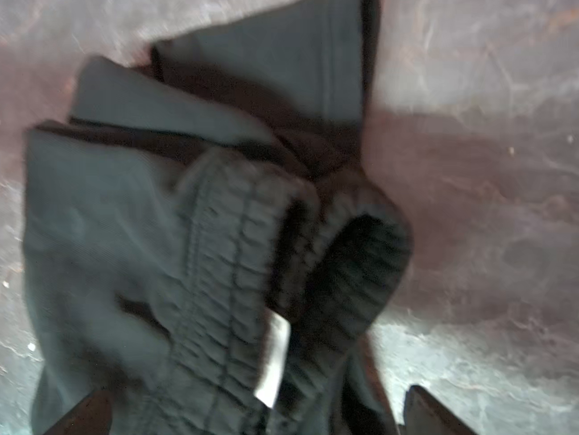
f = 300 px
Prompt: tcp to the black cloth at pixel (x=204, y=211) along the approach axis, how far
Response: 49 mm

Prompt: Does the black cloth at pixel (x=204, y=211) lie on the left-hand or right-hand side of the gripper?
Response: left

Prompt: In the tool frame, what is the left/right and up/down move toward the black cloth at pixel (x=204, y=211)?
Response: 17 mm to the left, 42 mm up

